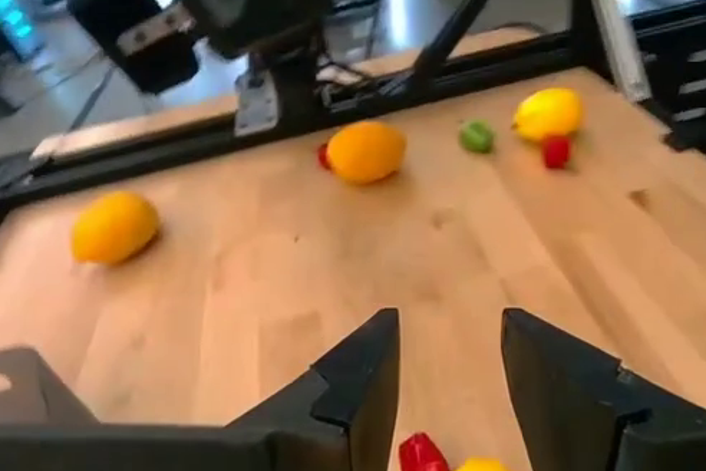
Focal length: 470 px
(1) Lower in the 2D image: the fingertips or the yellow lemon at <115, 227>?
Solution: the fingertips
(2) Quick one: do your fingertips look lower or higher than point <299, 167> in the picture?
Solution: lower
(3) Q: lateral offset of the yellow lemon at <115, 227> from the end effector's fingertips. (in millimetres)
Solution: left 280 millimetres
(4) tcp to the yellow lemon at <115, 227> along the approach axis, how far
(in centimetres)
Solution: 30.5 centimetres
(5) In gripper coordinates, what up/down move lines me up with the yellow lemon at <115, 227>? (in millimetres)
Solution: down 63 millimetres
